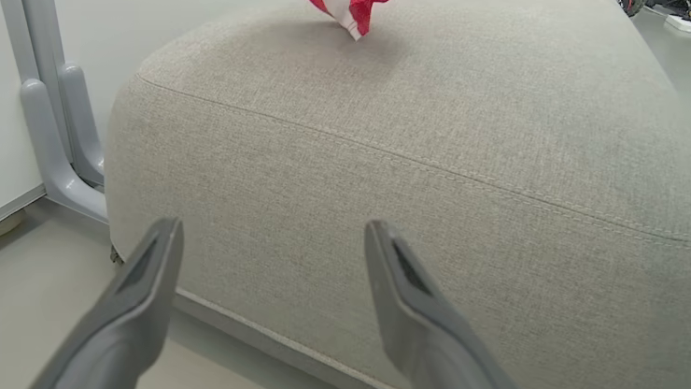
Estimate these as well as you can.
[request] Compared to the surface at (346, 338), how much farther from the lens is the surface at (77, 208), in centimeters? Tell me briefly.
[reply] 22.3cm.
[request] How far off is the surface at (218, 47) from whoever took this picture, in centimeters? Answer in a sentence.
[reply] I'd estimate 44.1cm.
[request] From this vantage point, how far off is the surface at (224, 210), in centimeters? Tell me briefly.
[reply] Somewhere near 39.9cm.
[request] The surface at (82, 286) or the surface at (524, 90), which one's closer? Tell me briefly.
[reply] The surface at (524, 90), by the look of it.
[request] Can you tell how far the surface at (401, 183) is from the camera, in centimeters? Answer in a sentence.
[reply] The camera is 35.6cm from the surface at (401, 183).
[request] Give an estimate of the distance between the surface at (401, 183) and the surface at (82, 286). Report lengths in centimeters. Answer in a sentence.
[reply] I'd say 50.7cm.
